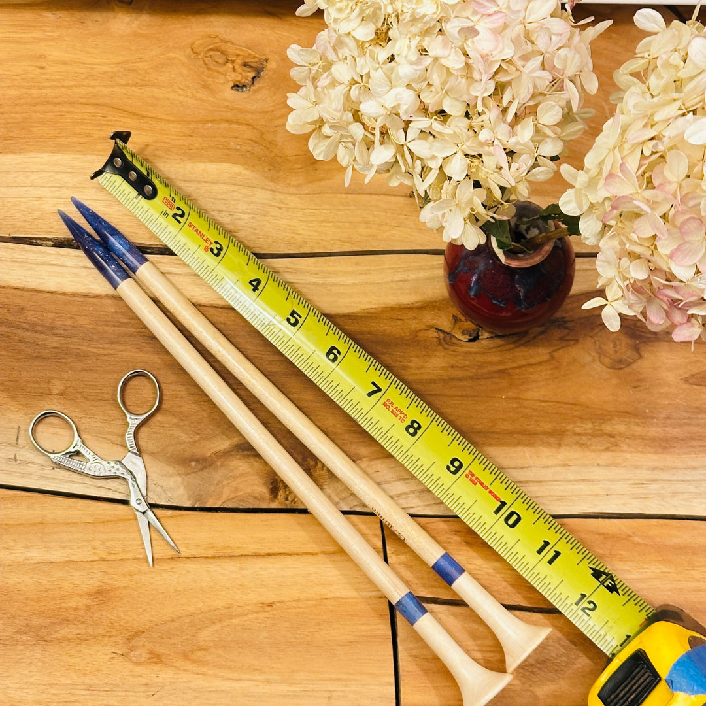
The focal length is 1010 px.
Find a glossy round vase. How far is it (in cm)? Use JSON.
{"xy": [509, 284], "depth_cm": 43.9}
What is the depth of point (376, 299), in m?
0.494
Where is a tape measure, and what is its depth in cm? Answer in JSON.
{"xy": [385, 408], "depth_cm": 47.2}
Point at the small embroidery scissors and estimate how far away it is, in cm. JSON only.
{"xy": [113, 467], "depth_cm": 47.2}
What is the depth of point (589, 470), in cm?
47.2
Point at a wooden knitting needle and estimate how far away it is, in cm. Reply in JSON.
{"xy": [322, 446], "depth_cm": 46.7}
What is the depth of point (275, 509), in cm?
47.1
